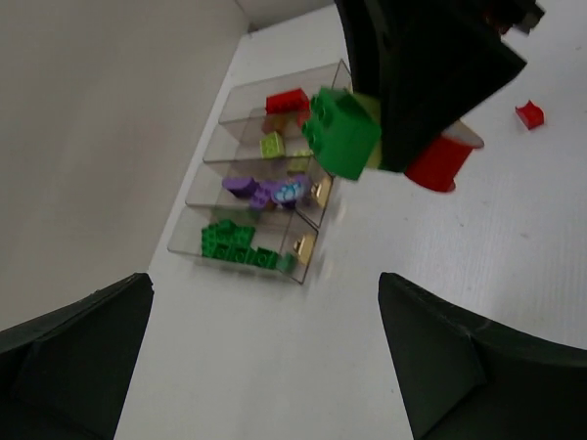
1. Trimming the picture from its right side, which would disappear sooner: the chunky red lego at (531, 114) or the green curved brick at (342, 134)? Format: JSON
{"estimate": "the chunky red lego"}
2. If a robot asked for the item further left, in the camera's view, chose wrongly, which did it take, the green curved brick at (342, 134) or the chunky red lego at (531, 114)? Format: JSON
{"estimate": "the chunky red lego"}
